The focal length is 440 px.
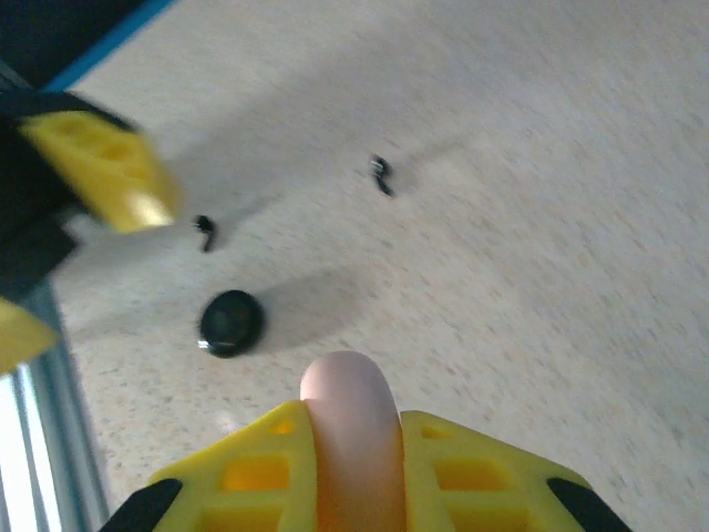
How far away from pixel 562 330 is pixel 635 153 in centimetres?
12.7

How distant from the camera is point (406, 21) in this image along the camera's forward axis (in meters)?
0.402

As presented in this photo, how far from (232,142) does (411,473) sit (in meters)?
0.400

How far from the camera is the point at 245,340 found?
295mm

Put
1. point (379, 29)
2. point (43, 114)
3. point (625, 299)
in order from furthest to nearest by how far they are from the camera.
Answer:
point (379, 29) → point (625, 299) → point (43, 114)

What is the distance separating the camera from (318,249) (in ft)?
1.058

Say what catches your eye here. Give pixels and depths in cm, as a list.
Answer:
- black round case [230, 321]: 29.8 cm

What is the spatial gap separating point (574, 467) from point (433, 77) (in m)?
0.300

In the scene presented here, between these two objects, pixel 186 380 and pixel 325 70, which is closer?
pixel 186 380

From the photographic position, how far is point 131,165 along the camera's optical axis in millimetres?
160

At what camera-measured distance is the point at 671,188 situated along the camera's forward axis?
254mm

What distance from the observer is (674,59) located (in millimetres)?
290

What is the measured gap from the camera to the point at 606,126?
0.937ft

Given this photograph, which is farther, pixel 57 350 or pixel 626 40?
pixel 57 350

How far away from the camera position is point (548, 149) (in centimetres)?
29.4

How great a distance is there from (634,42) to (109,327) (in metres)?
0.461

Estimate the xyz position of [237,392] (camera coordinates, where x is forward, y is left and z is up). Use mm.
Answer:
(294, 80, -83)

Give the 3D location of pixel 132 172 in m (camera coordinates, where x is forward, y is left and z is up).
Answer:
(0.158, 0.082, 0.036)
